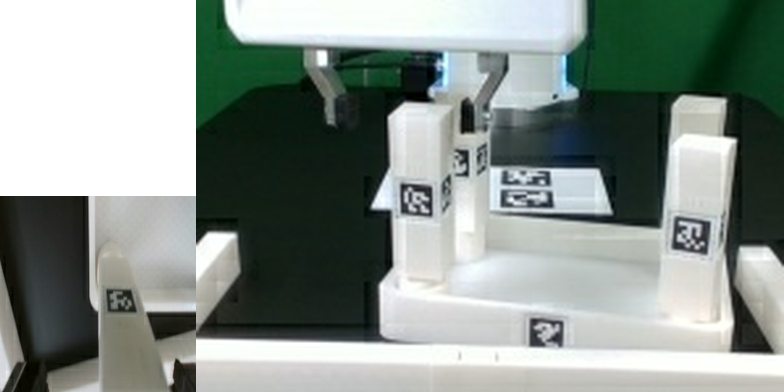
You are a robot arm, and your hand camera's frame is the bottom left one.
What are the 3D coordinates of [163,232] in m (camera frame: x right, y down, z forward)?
(0.082, -0.043, 0.189)

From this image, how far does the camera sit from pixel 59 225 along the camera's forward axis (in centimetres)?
18.9

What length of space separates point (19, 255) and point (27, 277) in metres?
0.018

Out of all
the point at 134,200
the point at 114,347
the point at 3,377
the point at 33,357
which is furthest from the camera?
the point at 33,357

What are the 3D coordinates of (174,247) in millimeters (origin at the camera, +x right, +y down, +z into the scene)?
(97, -33, 193)

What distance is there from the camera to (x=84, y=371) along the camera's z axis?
0.223 m

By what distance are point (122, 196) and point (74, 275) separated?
0.083 m

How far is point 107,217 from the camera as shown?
0.606 ft

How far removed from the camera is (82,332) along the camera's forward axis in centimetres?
22.5

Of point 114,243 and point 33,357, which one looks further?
point 33,357

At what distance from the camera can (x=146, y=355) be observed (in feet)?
0.262

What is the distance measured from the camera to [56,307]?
0.216 meters

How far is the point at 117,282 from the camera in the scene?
127mm

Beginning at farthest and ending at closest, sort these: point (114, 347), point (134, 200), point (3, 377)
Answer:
point (3, 377), point (134, 200), point (114, 347)

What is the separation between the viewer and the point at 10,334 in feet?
0.676

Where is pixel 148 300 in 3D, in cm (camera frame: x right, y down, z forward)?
(6.2, 0.4, 18.7)

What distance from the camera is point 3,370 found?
200mm

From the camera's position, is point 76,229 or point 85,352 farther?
point 85,352

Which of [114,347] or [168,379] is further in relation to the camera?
[168,379]

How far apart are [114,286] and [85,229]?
85 mm

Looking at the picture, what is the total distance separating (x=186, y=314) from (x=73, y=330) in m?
0.164

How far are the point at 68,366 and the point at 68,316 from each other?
0.160 ft

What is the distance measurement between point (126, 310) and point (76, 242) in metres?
0.111
